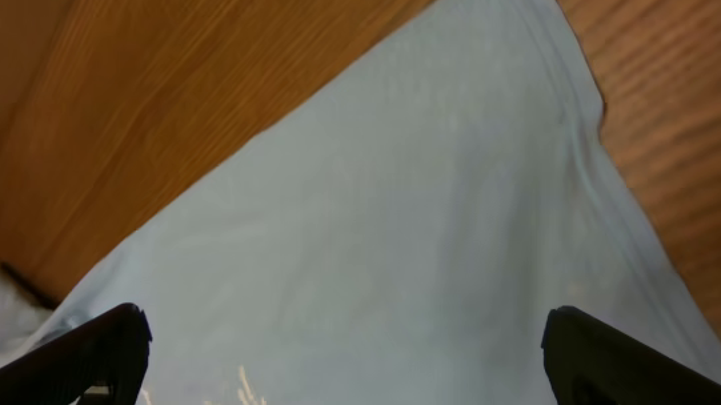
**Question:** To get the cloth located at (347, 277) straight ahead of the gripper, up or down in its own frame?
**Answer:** Down.

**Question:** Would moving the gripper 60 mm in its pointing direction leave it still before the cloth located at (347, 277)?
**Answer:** Yes.

